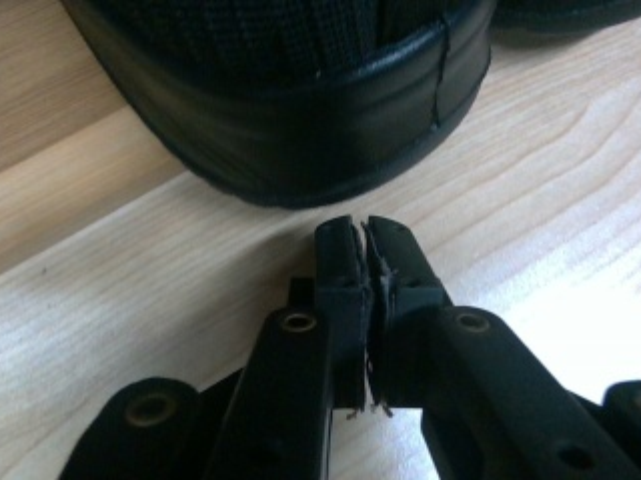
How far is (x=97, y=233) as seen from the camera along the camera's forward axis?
0.12 metres

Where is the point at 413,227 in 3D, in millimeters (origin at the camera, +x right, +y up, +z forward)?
(26, 4, 122)

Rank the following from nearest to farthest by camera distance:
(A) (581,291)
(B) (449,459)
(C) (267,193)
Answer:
(B) (449,459) → (C) (267,193) → (A) (581,291)

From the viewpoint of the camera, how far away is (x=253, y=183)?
95 millimetres

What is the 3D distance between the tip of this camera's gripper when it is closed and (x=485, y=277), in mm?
45

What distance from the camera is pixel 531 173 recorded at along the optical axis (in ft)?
0.41

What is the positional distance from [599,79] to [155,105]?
0.13m

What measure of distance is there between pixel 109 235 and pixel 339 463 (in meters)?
0.09

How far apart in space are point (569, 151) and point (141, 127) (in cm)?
12.3

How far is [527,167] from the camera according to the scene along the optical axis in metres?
0.13

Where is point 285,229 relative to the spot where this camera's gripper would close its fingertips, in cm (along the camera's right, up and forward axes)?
(-1.4, -0.1, 1.3)

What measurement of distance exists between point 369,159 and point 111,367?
8.4 cm

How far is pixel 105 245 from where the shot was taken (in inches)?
4.68

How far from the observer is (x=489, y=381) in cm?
5.8

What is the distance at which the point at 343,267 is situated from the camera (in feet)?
0.27

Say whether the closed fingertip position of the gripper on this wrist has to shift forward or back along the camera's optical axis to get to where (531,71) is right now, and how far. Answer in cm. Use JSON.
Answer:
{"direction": "forward", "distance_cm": 2.6}

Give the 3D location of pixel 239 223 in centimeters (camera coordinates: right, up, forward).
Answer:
(-2.3, 0.5, 12.1)

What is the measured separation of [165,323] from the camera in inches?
4.51

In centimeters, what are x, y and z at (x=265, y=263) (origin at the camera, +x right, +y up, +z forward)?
(-1.5, -0.6, 11.9)

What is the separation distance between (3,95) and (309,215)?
9.4 centimetres

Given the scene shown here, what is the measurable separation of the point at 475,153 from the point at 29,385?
0.14 m

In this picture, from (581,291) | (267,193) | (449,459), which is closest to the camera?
(449,459)

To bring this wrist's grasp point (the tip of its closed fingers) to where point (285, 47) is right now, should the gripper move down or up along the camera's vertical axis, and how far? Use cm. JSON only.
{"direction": "up", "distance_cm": 2.4}

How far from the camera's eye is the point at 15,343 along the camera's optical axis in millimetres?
112

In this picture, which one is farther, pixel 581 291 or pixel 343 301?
pixel 581 291

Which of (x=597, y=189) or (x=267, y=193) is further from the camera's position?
(x=597, y=189)

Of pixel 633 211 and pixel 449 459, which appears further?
pixel 633 211
